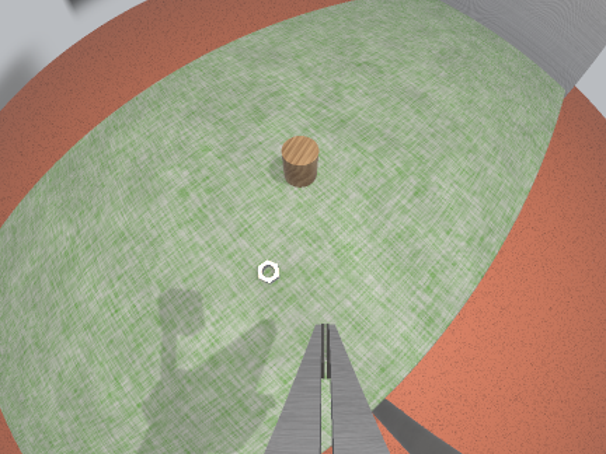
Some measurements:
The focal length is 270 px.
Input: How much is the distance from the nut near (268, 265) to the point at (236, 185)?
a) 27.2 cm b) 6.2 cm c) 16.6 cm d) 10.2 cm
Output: d)
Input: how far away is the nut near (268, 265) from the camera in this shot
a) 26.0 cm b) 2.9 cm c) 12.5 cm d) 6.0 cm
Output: a)
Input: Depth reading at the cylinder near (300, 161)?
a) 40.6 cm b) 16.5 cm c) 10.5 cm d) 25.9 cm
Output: d)
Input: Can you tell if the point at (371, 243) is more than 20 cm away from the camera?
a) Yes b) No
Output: a)
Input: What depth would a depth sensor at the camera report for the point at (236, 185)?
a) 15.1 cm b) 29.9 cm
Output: b)
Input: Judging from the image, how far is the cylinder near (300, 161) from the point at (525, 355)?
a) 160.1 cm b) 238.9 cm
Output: a)
